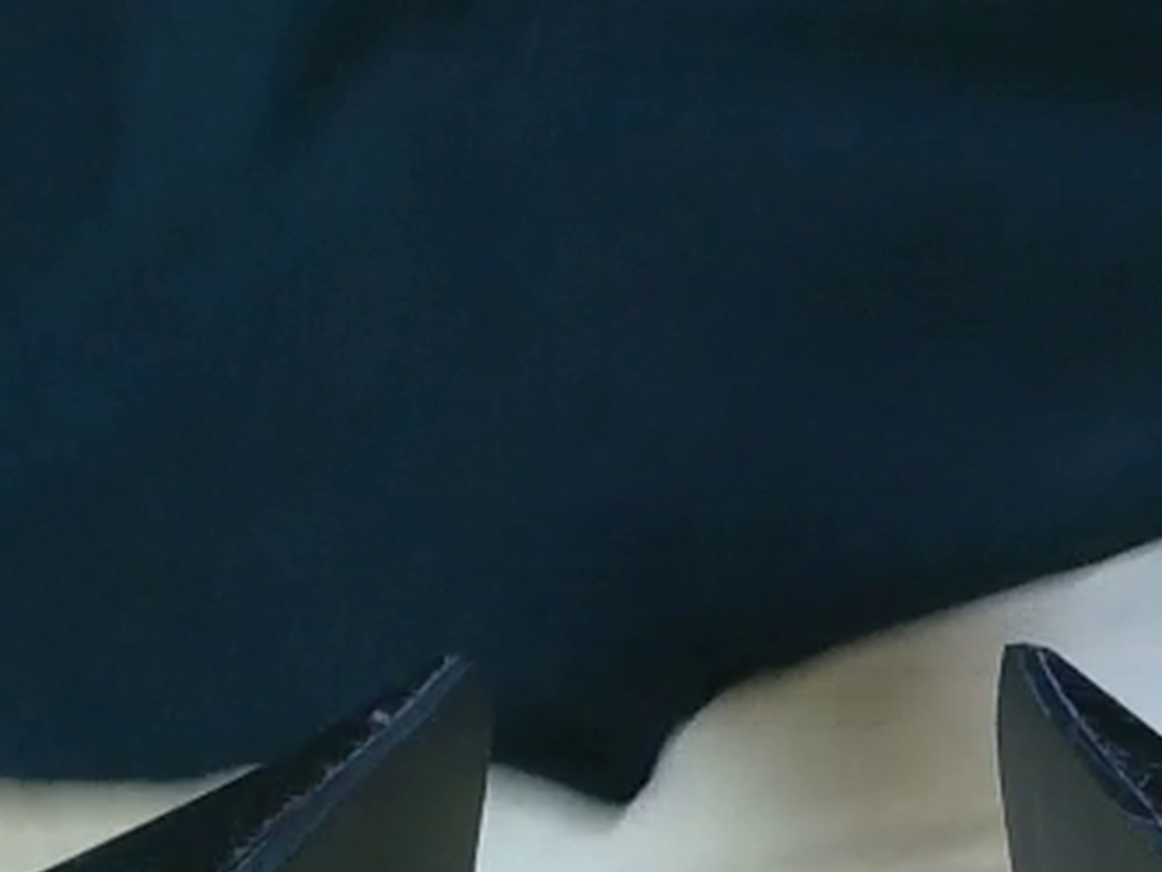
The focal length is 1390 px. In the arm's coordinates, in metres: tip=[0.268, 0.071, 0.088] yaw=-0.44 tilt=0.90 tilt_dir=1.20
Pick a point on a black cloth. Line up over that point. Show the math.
Black cloth: at (348, 166)
Spot straight below the gripper: (790, 642)
Gap right in the image ≈ -0.066 m
Gap up in the image ≈ 0.073 m
Image right, in the arm's axes = (cos(yaw), sin(yaw)) = (cos(-0.44), sin(-0.44)) = (0.905, -0.426)
Image up, in the arm's axes = (-sin(yaw), cos(yaw)) = (0.426, 0.905)
Move = gap right * image right + gap up * image up = -0.066 * (0.905, -0.426) + 0.073 * (0.426, 0.905) = (-0.029, 0.094) m
New position = tip + move = (0.268, 0.071) + (-0.029, 0.094) = (0.239, 0.165) m
Distance to move = sqrt((-0.029)^2 + 0.094^2) = 0.098 m
Lined up already (within 0.02 m)? 0.098 >= 0.02, so no
